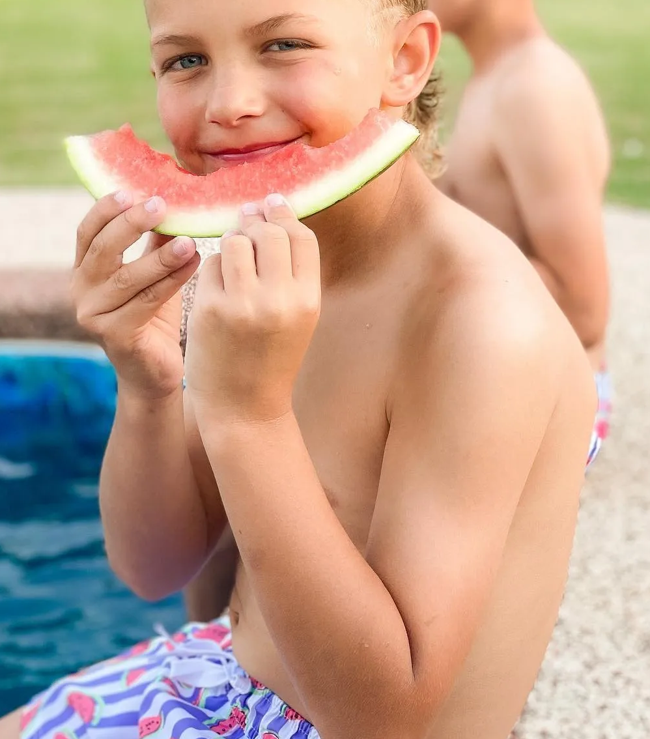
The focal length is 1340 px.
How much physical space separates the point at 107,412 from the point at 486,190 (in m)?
2.15

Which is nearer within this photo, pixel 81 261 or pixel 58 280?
pixel 81 261

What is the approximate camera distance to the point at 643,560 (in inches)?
133

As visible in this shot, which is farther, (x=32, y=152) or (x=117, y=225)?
(x=32, y=152)

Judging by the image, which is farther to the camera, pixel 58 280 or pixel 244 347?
pixel 58 280

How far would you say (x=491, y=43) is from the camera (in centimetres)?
361

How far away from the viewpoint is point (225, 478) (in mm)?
1578

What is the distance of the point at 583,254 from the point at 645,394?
4.47 feet

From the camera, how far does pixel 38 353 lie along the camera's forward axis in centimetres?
506

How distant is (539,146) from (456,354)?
1758 millimetres

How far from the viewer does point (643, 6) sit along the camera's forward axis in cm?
1396

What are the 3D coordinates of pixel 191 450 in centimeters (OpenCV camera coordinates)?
(-22, 13, 220)

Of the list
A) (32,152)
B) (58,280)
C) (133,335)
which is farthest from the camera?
(32,152)

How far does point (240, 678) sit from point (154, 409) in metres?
0.43

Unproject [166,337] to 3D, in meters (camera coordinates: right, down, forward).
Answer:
(-0.24, -0.05, 2.01)

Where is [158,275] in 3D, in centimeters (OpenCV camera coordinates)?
(-22, -12, 177)

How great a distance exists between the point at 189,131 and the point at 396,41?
337 millimetres

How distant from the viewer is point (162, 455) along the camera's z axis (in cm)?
205

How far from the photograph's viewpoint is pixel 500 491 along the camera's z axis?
1.64 metres

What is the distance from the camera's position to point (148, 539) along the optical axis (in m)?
2.13

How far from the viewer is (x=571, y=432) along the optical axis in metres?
1.82

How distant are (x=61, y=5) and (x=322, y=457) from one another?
14116 mm

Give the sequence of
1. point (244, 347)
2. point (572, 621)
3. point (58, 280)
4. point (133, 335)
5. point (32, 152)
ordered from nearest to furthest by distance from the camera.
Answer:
1. point (244, 347)
2. point (133, 335)
3. point (572, 621)
4. point (58, 280)
5. point (32, 152)
